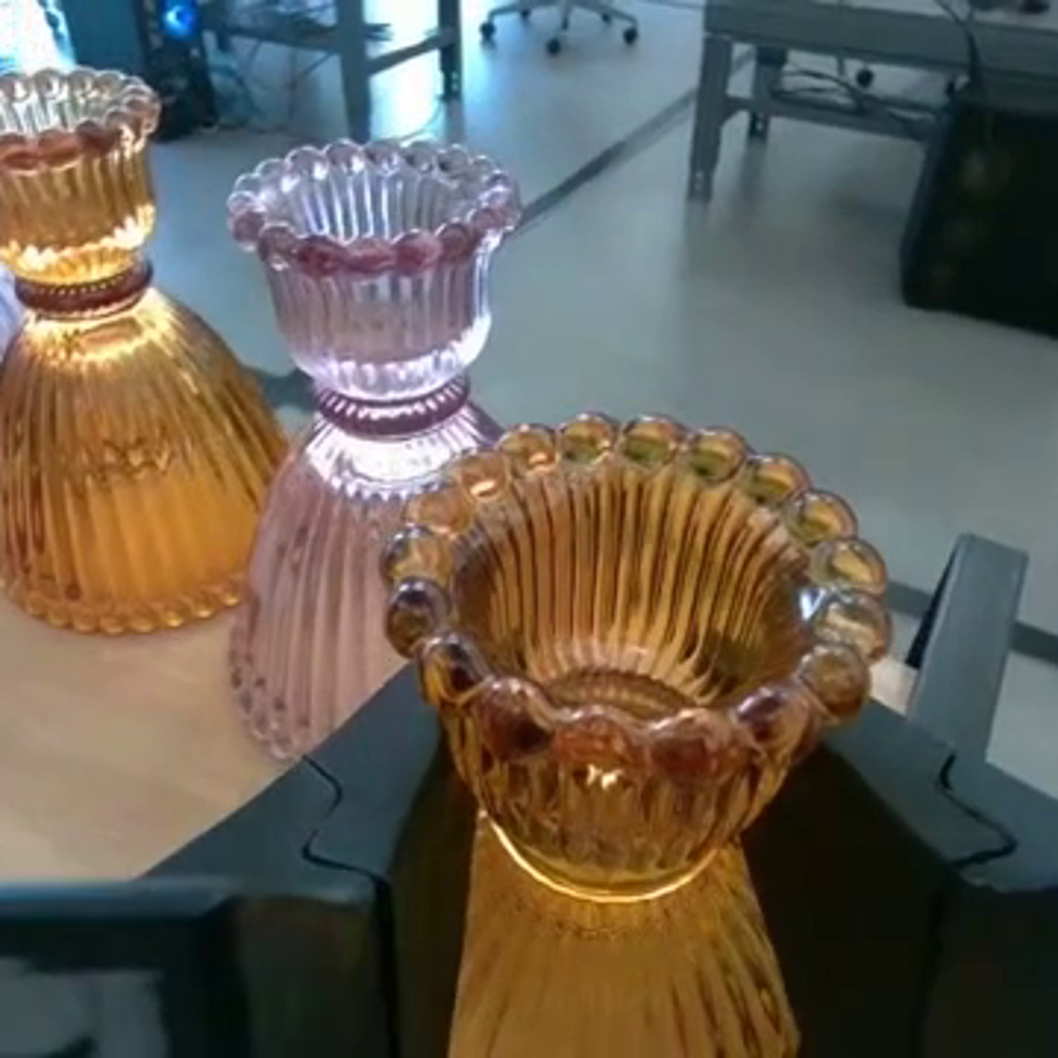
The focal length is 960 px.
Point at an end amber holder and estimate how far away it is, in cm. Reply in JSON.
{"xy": [639, 621], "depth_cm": 9.4}
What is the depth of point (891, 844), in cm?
6.7
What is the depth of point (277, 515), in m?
0.16
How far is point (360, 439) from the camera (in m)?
0.15
